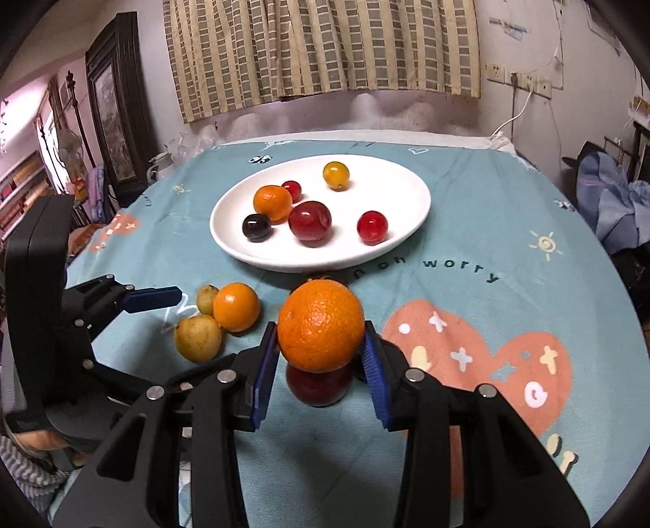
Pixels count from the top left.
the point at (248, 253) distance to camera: 25cm
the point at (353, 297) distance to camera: 11cm
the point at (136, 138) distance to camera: 106cm
